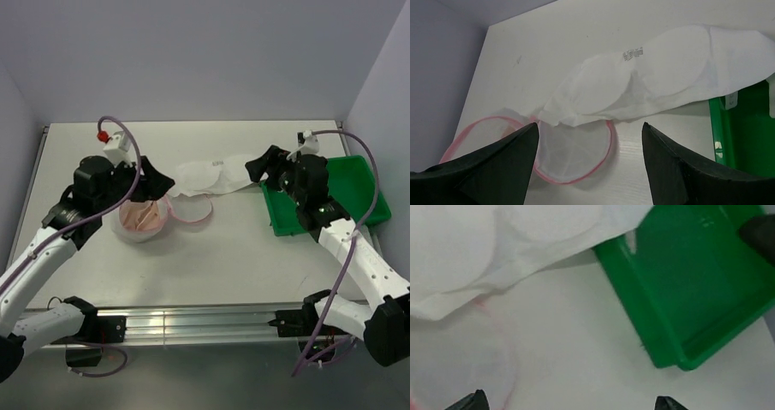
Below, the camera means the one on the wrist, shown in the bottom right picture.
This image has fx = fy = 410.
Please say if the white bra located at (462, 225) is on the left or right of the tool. left
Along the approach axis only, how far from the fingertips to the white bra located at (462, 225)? 30.2 cm
